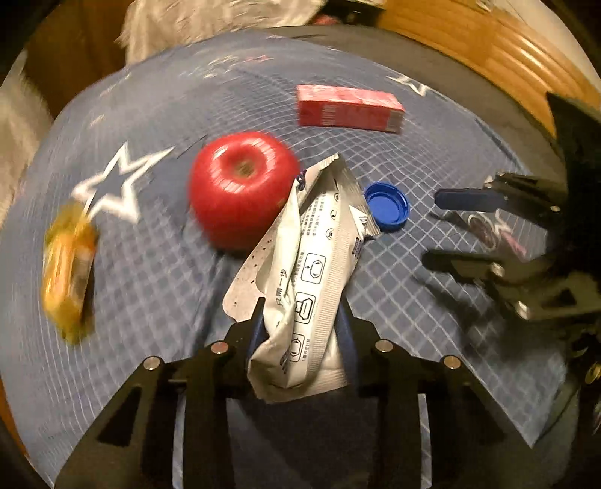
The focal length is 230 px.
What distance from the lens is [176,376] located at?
0.205ft

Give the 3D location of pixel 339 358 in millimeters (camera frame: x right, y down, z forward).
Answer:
(17, 49, 99)

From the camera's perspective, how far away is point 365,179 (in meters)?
0.177

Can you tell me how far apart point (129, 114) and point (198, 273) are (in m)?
0.352

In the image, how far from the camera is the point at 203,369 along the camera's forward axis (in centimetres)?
6.3

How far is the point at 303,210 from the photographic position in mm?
110

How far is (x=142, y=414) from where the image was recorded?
41 millimetres

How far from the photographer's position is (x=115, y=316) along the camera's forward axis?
0.347ft

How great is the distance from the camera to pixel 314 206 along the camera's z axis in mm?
110

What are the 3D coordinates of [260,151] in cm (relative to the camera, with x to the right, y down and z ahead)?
(-2.4, -5.6, 11.9)

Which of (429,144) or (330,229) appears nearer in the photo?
(330,229)

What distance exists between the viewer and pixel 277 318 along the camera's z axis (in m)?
0.091

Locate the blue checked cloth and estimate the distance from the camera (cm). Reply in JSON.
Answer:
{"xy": [158, 271], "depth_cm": 12.4}

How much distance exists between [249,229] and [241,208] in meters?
0.013

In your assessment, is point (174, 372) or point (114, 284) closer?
point (174, 372)

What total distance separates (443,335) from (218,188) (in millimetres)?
157

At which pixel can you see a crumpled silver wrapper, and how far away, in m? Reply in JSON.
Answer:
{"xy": [304, 263], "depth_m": 0.101}

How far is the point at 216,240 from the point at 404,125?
0.819 feet

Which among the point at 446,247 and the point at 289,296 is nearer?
the point at 289,296
